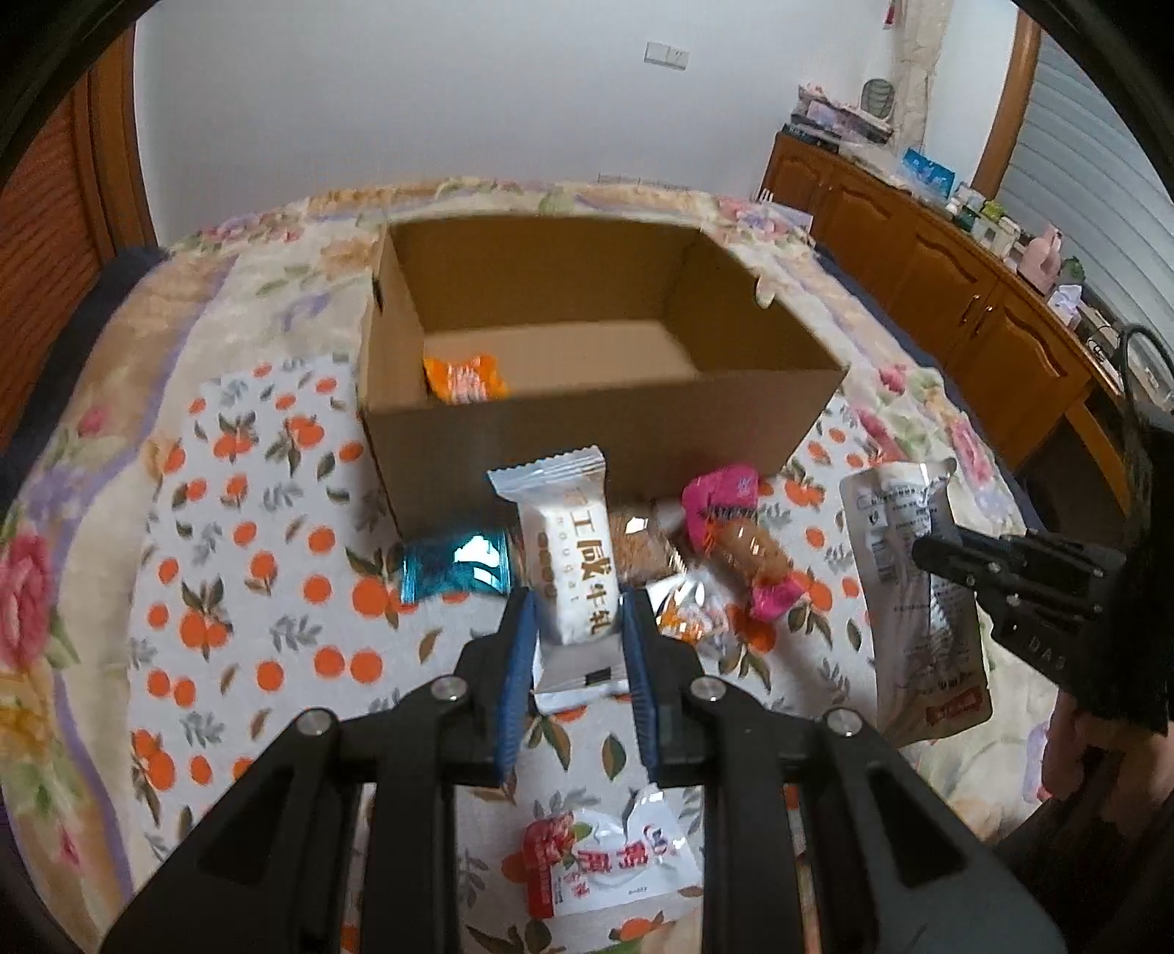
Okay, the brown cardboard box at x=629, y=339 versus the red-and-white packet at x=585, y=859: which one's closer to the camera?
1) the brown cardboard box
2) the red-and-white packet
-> 2
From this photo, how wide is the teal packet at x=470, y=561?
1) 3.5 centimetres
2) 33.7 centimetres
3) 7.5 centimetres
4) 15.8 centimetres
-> 1
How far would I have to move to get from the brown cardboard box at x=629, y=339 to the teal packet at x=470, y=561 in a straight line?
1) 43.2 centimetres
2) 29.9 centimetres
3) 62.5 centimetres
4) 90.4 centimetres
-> 2
